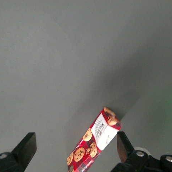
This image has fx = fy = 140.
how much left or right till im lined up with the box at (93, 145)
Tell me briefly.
About 1.4 inches to the right, I think.
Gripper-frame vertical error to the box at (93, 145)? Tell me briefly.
Just 6.1 inches down.
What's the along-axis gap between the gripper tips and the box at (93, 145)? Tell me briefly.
The box at (93, 145): 8.7 inches.
